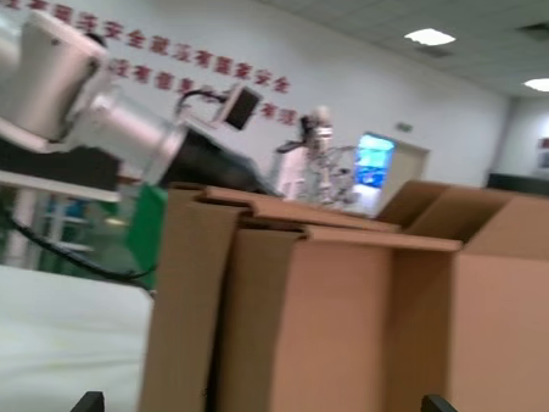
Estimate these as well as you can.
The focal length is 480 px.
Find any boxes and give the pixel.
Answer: (x=343, y=346)
